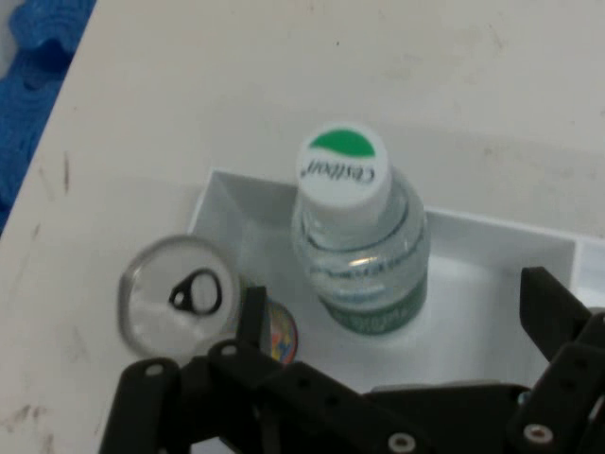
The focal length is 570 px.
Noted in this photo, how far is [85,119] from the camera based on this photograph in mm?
453

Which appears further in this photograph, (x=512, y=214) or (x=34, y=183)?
(x=34, y=183)

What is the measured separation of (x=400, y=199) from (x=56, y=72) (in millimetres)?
471

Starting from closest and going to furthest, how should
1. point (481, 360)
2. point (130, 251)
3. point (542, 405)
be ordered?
point (542, 405)
point (481, 360)
point (130, 251)

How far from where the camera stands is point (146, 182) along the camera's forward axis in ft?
1.389

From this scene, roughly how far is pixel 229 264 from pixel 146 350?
4.8 centimetres

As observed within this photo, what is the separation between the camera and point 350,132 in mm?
188

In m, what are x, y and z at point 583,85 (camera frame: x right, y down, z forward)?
(0.188, -0.094, 0.387)

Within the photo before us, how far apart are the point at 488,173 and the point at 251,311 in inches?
10.38

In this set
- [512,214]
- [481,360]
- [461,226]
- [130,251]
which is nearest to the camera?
[461,226]

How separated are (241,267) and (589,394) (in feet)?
0.966

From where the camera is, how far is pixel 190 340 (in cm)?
23.4

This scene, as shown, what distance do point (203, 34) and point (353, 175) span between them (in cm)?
32.5

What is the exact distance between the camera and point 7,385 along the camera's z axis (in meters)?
0.388

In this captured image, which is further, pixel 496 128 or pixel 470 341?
pixel 496 128

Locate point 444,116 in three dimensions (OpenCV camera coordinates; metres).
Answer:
(0.098, -0.076, 0.398)

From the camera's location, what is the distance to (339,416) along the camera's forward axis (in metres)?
0.101

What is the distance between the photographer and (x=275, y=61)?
1.444 feet

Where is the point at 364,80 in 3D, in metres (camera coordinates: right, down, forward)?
(0.045, -0.107, 0.420)

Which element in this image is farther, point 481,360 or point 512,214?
point 512,214

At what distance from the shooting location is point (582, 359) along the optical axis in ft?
0.370

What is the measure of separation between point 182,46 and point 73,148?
0.118 metres

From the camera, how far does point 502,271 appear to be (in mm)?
344
